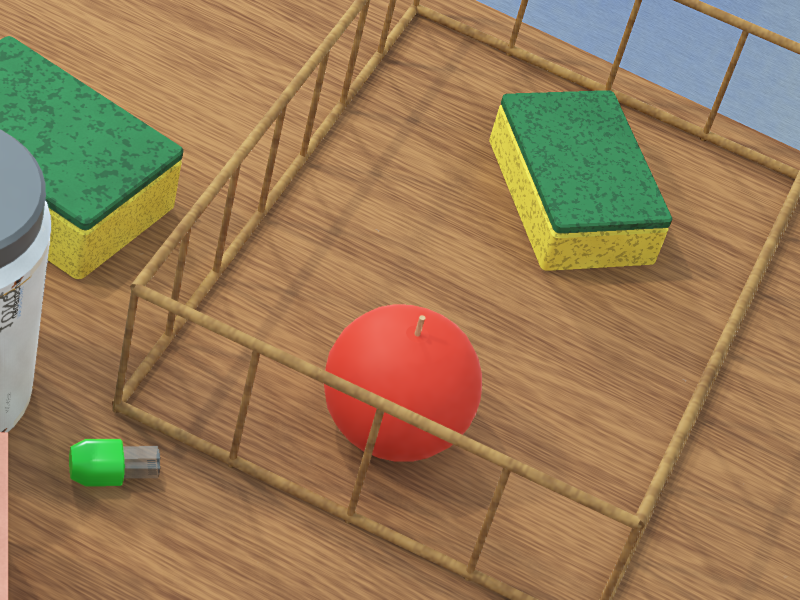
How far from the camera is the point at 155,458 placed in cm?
91.0

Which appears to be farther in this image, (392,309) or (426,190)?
(426,190)

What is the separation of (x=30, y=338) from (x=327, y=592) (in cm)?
15.6

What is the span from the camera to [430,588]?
909 mm

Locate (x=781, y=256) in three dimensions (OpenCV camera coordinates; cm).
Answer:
(18.6, -2.1, 108.8)

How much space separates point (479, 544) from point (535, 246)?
20.0cm

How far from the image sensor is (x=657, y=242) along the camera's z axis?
1052 mm

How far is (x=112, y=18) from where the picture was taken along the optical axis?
3.648 ft

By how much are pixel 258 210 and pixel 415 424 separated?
0.655 ft

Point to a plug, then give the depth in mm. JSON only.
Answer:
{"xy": [111, 462], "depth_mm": 903}

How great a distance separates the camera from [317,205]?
104.9 centimetres

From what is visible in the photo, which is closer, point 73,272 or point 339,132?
point 73,272

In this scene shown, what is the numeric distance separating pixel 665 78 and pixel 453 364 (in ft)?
5.114

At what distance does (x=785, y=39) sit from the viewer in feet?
3.540

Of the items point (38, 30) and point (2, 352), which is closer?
point (2, 352)

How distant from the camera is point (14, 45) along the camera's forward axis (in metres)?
1.027

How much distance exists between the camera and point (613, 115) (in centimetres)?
108.6

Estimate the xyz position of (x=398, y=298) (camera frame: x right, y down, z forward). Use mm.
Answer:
(-1, -1, 1018)
